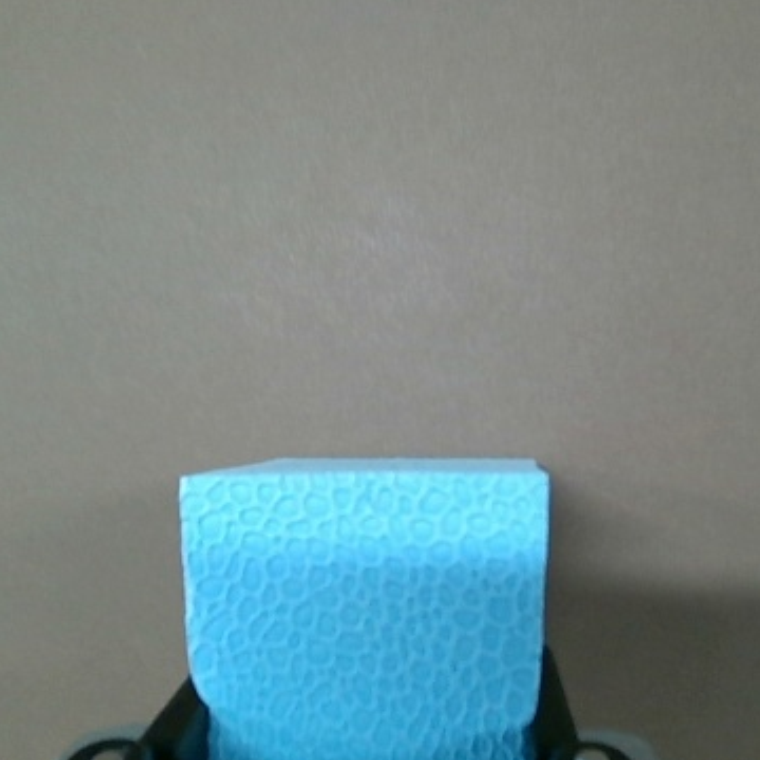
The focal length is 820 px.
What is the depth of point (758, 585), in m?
0.185
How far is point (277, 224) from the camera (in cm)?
20.4
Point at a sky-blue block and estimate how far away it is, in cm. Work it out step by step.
Location: (364, 596)
Endpoints: (191, 660), (539, 660)
Span in pixels = 539 − 191 = 348 px
Actual span ≈ 5.5 cm
Distance = focal length × actual span / span in pixels = 820 × 5.5 / 348 = 13.0 cm
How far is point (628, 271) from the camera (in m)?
0.193
